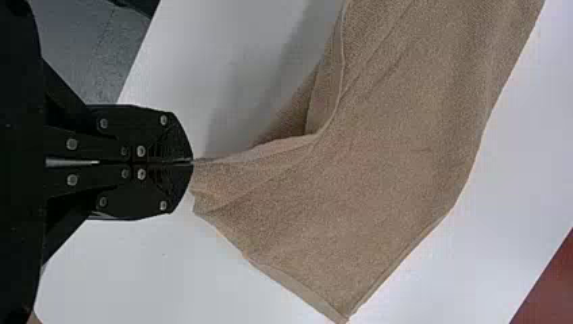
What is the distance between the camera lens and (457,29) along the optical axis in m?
0.292

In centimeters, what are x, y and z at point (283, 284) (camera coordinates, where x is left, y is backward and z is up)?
(0.9, -32.1, -13.6)

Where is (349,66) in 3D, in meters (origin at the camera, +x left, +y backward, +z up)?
(-0.053, -0.268, 0.086)

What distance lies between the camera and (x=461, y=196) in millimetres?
357

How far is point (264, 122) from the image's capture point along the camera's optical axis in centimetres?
27.3

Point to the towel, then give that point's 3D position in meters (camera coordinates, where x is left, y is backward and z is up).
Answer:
[377,176], at (-0.093, -0.313, -0.017)

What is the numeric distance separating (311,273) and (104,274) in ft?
0.671

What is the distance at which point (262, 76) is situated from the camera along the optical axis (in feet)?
0.862

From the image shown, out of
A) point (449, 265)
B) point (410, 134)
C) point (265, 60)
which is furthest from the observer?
point (449, 265)

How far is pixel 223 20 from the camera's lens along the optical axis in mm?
243

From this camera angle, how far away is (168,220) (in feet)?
0.898

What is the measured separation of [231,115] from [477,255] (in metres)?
0.371

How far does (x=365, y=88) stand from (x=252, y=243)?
186 mm

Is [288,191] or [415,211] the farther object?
[415,211]

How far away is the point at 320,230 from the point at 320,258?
37 mm

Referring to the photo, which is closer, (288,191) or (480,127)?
(288,191)

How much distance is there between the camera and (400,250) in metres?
0.349

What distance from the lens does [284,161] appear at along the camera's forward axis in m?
0.266
